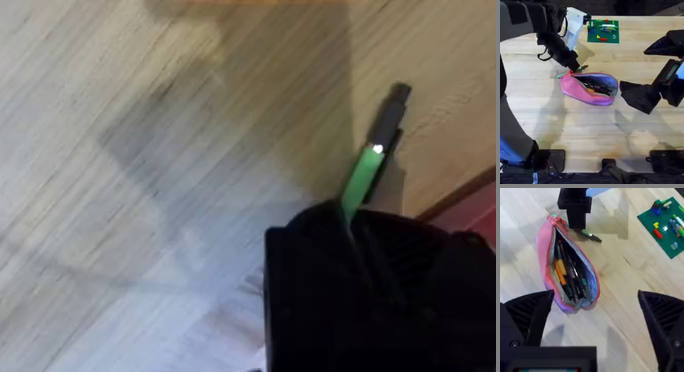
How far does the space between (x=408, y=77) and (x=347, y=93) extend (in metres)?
0.03

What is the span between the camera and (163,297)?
211 millimetres

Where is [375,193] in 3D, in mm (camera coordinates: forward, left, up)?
(205, -70, -4)

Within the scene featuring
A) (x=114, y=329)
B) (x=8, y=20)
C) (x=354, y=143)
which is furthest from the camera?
(x=114, y=329)

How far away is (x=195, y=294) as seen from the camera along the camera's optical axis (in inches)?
8.41

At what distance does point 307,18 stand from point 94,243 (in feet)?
0.49

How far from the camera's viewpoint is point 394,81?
18.2cm

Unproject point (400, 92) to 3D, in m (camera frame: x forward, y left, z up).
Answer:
(0.183, -0.075, 0.046)

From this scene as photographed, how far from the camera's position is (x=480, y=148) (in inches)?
8.03

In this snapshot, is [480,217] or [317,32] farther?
[480,217]

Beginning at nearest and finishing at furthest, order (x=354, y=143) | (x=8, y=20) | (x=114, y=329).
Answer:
(x=8, y=20)
(x=354, y=143)
(x=114, y=329)

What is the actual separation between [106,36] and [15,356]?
180 millimetres

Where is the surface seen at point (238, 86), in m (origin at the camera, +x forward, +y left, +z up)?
(0.173, 0.004, 0.046)

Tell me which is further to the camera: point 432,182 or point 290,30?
point 432,182

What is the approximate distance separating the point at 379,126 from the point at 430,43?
0.146ft

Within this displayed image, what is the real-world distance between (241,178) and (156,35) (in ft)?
0.25

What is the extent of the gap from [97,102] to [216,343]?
0.15 metres

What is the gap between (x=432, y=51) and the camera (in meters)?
0.18

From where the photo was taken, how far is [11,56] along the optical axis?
156 mm

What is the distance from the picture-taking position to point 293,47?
17.0 centimetres

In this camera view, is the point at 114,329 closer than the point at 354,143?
No

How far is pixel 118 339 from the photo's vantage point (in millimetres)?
218

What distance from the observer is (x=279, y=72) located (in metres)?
0.17
